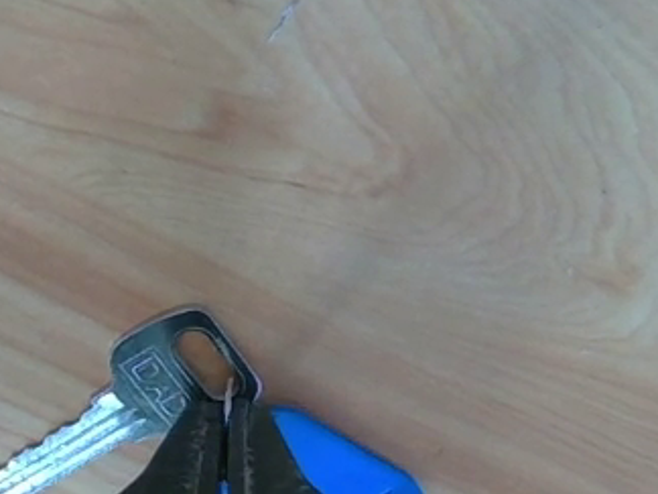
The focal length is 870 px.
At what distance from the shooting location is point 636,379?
0.172 m

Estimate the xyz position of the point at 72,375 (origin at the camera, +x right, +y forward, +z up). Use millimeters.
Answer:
(-43, 141, -21)

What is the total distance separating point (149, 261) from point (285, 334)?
1.08 inches

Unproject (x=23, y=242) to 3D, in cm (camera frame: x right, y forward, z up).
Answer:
(-4.7, 12.9, 0.1)

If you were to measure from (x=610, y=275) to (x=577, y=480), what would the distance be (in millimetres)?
47

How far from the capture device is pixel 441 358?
158 mm

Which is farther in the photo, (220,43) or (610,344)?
(610,344)

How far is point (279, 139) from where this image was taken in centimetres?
13.3

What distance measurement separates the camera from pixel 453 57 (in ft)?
0.440

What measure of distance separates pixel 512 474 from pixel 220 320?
7.1 cm

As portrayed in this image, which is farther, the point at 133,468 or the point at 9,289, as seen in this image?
the point at 133,468

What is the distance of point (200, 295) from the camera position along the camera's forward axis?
141 mm

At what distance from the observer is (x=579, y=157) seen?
147mm

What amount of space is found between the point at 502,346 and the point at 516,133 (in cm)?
4.0

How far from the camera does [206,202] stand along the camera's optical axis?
0.134m

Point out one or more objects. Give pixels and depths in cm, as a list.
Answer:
- plain silver key [126,399]: 14.4 cm
- blue-headed key [350,474]: 15.9 cm

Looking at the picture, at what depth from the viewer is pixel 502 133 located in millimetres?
142

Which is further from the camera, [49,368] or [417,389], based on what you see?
[417,389]
